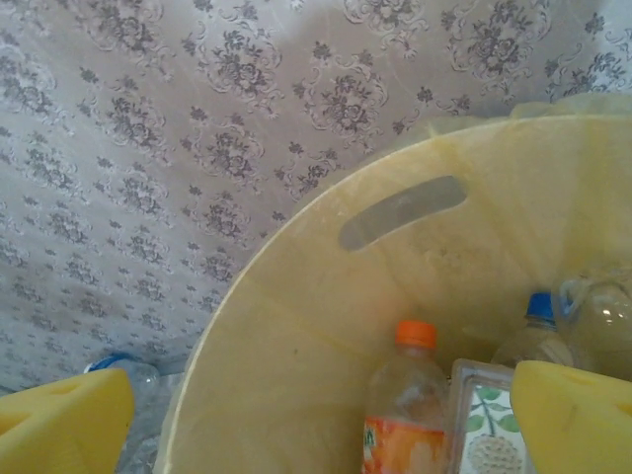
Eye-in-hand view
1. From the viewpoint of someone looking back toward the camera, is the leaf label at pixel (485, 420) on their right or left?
left
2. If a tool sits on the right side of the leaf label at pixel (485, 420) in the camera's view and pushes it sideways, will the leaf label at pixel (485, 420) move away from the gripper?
no
